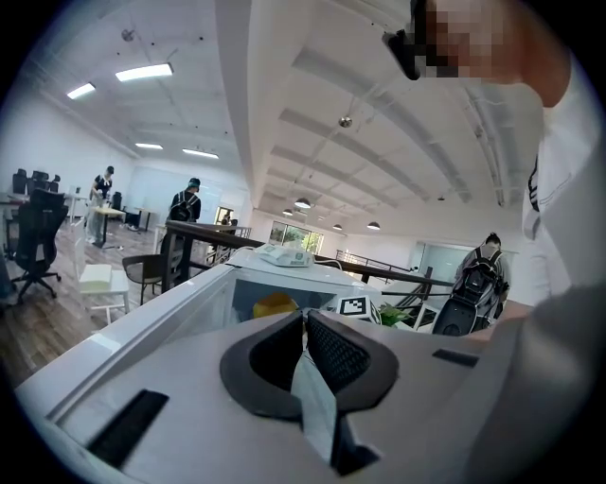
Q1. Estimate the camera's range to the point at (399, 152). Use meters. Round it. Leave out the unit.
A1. 2.8

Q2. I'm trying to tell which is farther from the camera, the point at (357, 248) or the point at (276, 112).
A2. point at (357, 248)

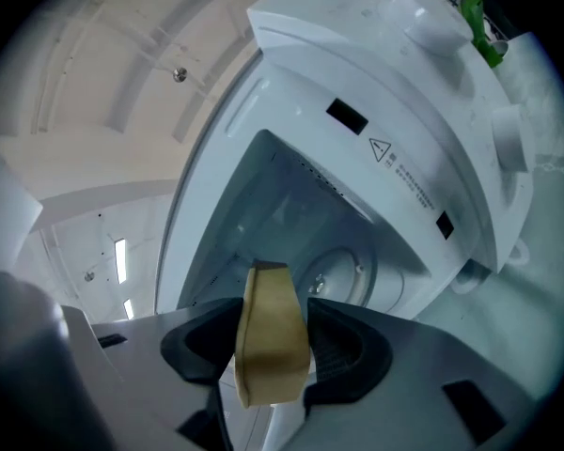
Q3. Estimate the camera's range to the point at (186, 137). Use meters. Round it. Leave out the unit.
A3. 2.6

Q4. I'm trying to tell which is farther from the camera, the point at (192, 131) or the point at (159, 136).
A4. point at (192, 131)

